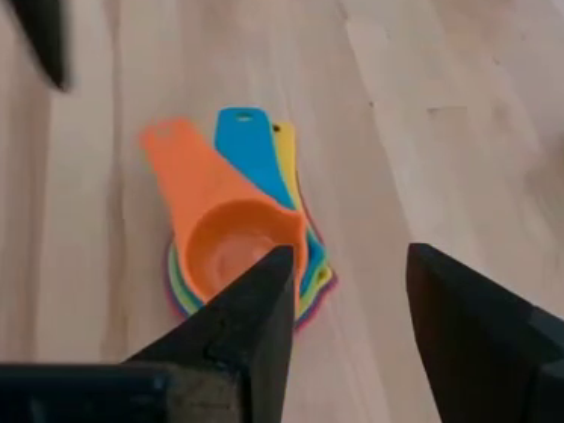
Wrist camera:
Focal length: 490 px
For the fingertips to be even with the orange measuring cup at <233, 224>, the arm must advance 13cm.
Horizontally, the orange measuring cup at <233, 224> is offset from the gripper to the left.
